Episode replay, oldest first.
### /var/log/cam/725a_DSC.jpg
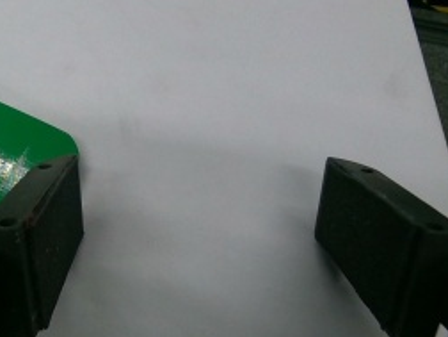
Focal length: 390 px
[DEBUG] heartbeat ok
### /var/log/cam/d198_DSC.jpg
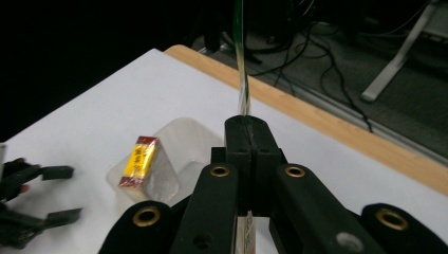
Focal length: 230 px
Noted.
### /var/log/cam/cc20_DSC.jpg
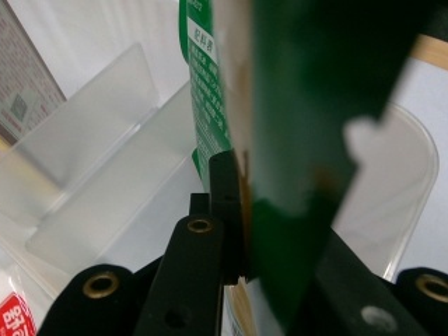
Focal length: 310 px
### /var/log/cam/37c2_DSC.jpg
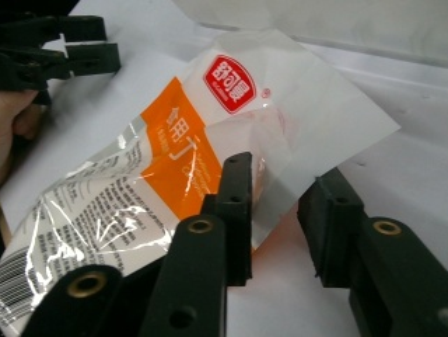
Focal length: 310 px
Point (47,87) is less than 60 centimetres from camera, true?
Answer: Yes
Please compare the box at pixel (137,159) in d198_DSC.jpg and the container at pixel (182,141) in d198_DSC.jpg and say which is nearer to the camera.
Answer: The box
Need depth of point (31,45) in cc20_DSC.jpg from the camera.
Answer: 16.0 centimetres
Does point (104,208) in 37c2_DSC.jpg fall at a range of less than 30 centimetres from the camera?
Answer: Yes
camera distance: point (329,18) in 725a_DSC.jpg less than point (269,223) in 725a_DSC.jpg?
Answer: No
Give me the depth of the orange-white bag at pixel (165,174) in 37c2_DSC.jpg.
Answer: 14.3 centimetres
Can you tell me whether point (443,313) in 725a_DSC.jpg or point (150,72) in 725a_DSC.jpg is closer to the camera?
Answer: Point (443,313) in 725a_DSC.jpg
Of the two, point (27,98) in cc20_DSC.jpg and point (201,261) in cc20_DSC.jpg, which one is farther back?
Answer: Point (27,98) in cc20_DSC.jpg
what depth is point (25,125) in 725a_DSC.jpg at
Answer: 10.4 centimetres
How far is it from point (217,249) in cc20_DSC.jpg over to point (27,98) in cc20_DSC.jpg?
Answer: 15.2 centimetres
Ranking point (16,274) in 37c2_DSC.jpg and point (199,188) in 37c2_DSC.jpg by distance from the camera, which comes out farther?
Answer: Point (16,274) in 37c2_DSC.jpg
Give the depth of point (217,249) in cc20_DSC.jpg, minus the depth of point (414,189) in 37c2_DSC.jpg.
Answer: -3.6 centimetres
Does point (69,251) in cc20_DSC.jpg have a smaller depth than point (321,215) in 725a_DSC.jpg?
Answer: No
